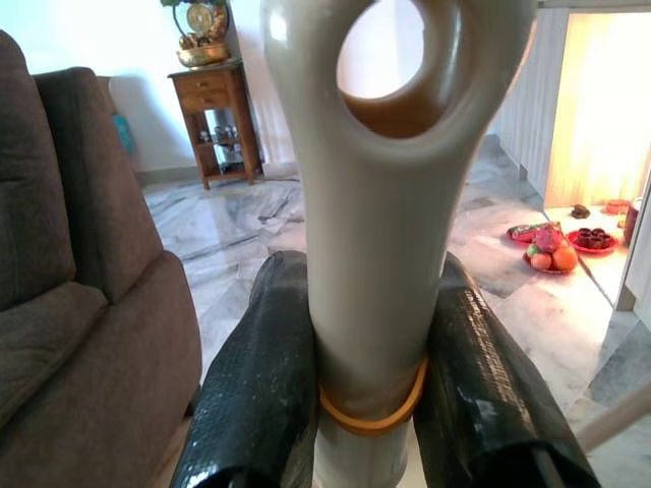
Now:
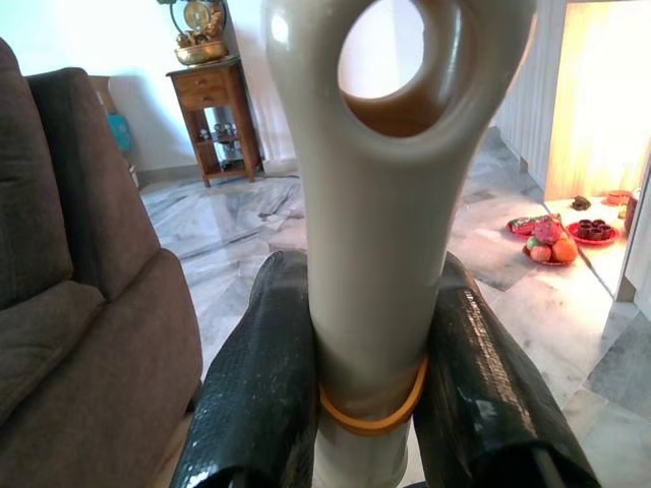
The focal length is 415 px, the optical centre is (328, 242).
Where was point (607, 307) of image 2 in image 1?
[608, 316]
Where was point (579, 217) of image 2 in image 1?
[578, 225]
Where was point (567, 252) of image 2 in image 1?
[567, 260]
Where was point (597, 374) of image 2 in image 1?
[598, 383]
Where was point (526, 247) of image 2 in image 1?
[526, 255]
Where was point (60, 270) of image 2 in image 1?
[63, 271]
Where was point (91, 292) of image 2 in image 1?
[93, 293]
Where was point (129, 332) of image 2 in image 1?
[131, 335]
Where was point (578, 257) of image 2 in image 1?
[578, 265]
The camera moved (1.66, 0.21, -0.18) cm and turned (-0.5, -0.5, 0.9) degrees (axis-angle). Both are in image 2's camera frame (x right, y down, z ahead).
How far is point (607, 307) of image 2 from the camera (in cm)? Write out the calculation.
In image 1: (608, 316)
Lens distortion: small
Without the rotation = (608, 316) rotated by (0.5, 0.5, -0.9) degrees = (614, 308)
Disparity in x = 614 - 607 = 7 px, too small to triangulate
Depth ≈ 116.8 cm
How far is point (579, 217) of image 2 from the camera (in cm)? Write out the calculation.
In image 1: (578, 225)
Lens distortion: small
Without the rotation = (578, 225) rotated by (0.5, 0.5, -0.9) degrees = (583, 217)
Disparity in x = 583 - 579 = 4 px, too small to triangulate
Depth ≈ 155.1 cm
